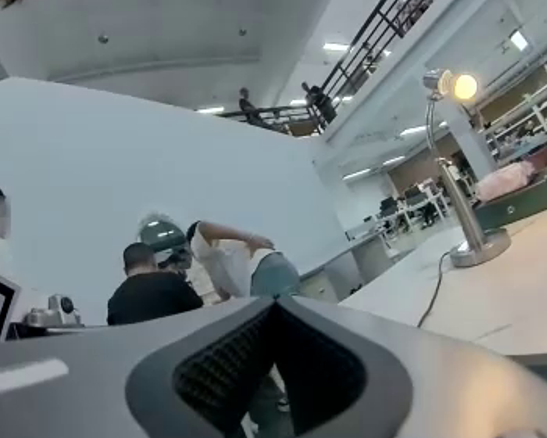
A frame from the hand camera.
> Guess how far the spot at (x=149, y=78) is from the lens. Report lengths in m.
4.71 meters
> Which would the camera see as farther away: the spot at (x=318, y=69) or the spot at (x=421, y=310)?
The spot at (x=318, y=69)
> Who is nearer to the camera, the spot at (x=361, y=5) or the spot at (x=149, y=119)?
The spot at (x=149, y=119)
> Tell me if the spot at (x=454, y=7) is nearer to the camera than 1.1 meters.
No
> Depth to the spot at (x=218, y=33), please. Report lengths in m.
4.27 meters
